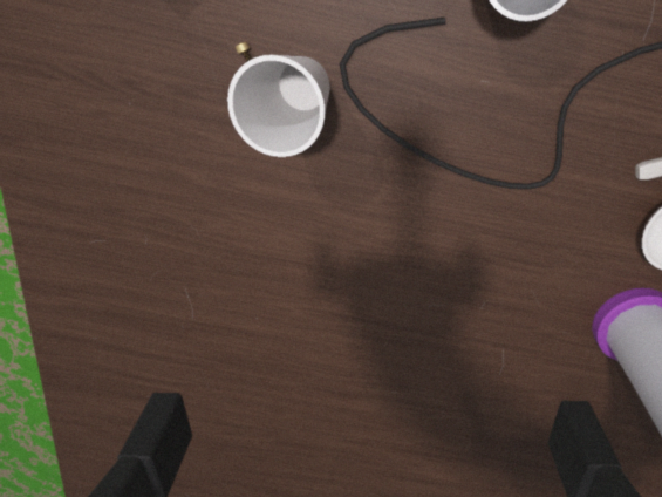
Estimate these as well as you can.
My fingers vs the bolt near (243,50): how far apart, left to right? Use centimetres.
12 cm left to line up with the bolt near (243,50).
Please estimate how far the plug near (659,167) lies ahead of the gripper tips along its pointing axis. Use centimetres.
34 cm from the fingertips.
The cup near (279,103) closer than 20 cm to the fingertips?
No.
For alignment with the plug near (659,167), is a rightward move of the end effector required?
Yes.
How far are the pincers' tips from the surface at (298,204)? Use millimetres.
About 387 mm straight-line.
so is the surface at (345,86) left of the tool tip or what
Yes.
